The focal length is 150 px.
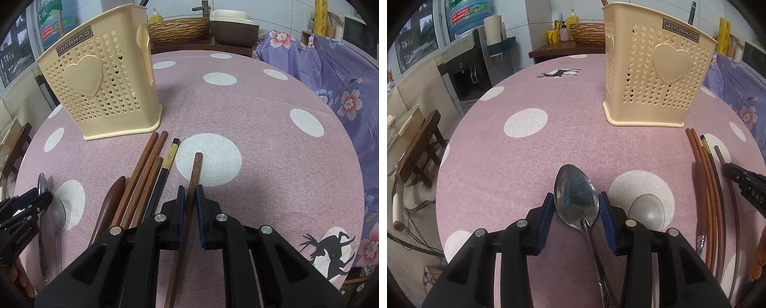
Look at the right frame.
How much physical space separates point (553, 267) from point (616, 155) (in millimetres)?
128

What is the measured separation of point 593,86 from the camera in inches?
10.36

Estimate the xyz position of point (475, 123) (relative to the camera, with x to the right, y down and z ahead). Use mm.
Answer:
(-188, -66, 217)

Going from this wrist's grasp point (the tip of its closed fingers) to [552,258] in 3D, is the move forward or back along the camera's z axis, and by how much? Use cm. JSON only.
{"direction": "back", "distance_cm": 3.3}

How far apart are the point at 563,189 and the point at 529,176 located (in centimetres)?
4.6

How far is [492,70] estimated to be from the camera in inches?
22.82

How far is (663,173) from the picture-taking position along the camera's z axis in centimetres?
14.0

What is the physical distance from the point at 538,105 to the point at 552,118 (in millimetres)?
50

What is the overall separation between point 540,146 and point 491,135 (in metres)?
0.089

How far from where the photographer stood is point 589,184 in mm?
123

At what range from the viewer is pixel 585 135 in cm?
17.9

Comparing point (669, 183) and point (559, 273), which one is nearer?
point (559, 273)

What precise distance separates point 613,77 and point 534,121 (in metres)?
0.126

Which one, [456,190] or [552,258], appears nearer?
[552,258]

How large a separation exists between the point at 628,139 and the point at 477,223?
198mm

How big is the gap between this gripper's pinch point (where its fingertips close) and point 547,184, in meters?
0.031

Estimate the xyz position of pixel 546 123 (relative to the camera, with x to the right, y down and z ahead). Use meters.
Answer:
(-0.043, -0.050, 0.197)

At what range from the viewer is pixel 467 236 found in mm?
103

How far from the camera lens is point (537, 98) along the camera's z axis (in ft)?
0.802

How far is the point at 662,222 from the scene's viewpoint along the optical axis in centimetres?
10.5

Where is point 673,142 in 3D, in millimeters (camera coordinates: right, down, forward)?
(132, -23, 167)

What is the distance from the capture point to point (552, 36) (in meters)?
0.721

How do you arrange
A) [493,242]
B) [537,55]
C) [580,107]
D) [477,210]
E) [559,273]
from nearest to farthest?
[493,242]
[559,273]
[477,210]
[580,107]
[537,55]

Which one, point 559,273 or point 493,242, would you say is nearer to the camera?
point 493,242

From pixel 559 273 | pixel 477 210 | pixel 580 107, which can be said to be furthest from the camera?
pixel 580 107

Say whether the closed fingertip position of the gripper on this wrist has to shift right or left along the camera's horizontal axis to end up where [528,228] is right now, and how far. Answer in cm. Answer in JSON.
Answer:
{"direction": "left", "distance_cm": 2.7}

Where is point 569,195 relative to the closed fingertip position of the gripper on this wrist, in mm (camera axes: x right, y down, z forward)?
(-6, -5, -14)
